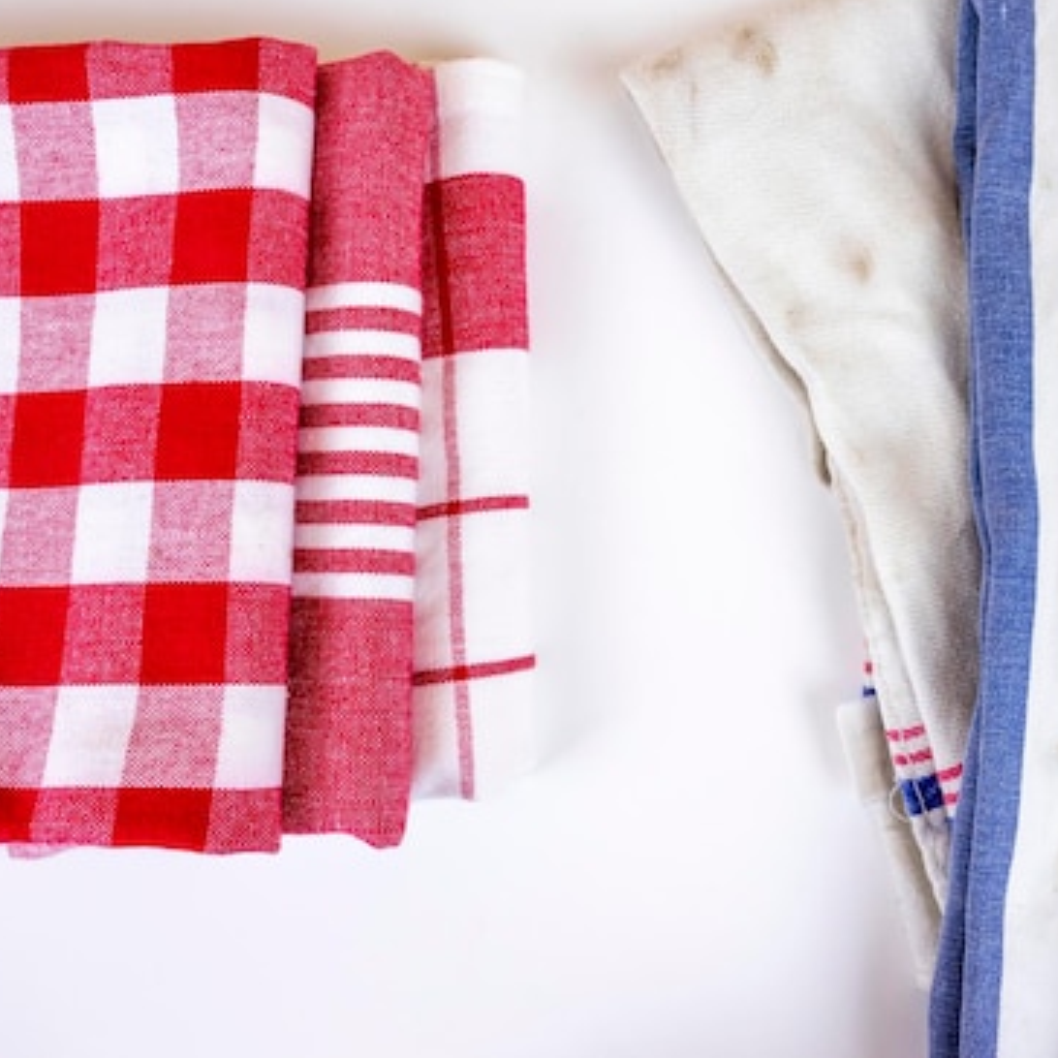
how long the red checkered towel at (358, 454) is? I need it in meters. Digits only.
0.193
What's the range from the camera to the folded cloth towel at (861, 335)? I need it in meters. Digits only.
0.652
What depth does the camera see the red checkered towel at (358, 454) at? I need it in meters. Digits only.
0.627
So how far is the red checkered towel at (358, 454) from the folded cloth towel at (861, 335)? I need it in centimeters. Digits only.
13.1
